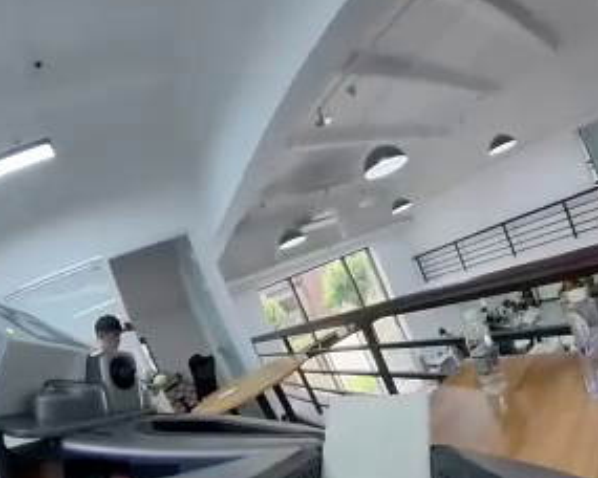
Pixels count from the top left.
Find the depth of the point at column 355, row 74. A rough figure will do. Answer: About 345cm.
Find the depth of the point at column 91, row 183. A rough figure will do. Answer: About 303cm.
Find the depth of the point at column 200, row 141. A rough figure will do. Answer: About 303cm.
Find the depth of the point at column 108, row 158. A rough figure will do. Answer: About 315cm.
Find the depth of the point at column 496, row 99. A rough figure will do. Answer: About 455cm.
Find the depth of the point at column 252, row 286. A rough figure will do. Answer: About 574cm.
